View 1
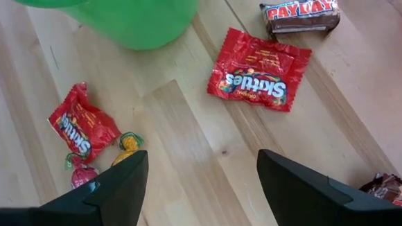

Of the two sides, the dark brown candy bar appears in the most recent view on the right.
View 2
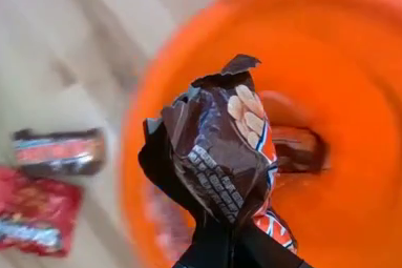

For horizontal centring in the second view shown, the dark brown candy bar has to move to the right.
